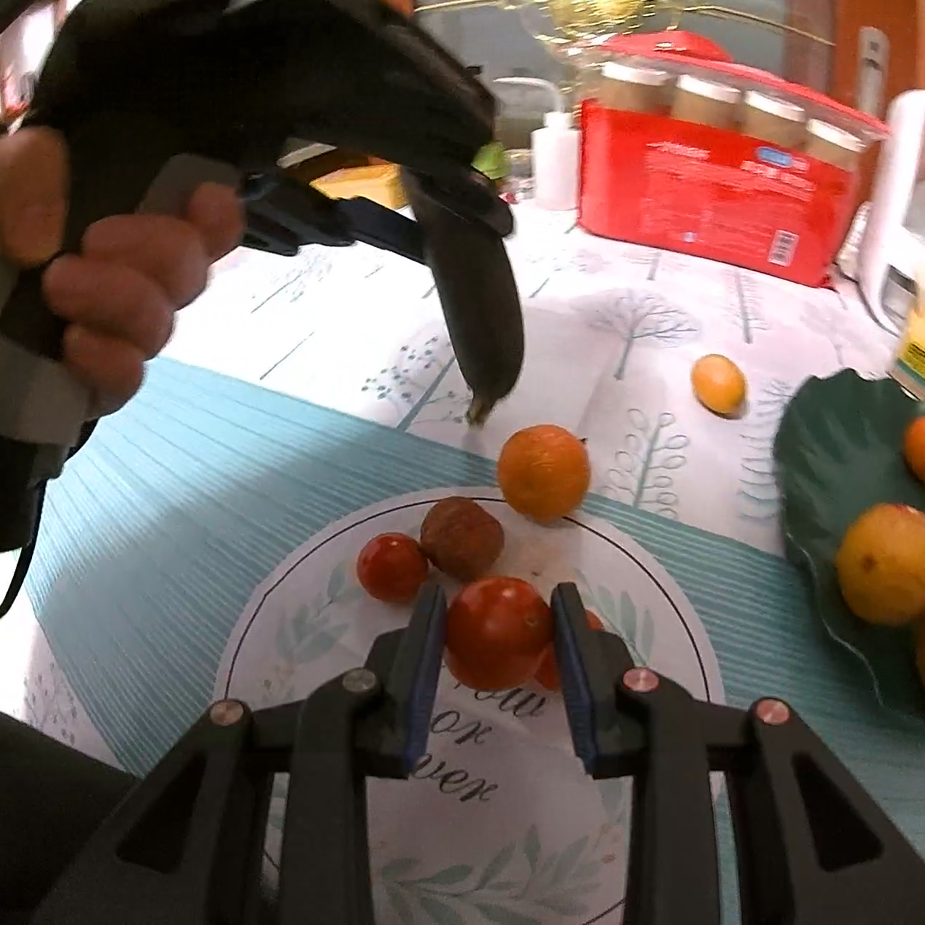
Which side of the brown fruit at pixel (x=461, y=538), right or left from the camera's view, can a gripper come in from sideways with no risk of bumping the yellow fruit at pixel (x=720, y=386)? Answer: left
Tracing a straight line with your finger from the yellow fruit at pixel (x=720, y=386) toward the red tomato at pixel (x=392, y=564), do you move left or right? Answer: left
